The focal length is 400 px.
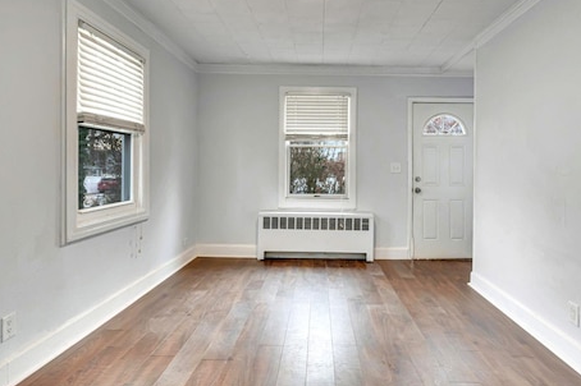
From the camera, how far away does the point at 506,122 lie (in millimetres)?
3074

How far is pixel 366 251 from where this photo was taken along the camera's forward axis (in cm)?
483

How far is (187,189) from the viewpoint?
4.74 meters

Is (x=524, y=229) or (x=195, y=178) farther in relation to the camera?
(x=195, y=178)

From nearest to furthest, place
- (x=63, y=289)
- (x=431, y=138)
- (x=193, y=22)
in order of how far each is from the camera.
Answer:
(x=63, y=289)
(x=193, y=22)
(x=431, y=138)

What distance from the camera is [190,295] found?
3620mm

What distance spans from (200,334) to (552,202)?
2492 mm

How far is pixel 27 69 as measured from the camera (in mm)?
2226

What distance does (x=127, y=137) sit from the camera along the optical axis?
3463 mm

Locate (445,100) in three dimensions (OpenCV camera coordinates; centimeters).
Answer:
(197, -118, 484)

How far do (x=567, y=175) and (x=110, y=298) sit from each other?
3.26 meters

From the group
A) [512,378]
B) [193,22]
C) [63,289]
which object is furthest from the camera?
[193,22]

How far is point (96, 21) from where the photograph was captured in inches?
109

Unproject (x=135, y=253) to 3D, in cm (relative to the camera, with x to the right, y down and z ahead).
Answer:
(-131, 51, 351)

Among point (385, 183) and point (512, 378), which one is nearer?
point (512, 378)

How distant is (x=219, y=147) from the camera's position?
5050 mm

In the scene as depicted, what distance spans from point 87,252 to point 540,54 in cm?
339

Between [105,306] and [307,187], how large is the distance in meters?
2.69

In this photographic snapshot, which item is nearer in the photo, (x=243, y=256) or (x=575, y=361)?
(x=575, y=361)

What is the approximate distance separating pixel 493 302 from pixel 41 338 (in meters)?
3.27

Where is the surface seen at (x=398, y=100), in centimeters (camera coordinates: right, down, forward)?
(137, -117, 486)

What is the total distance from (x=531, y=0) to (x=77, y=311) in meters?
3.76

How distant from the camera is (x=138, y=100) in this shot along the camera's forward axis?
347 centimetres
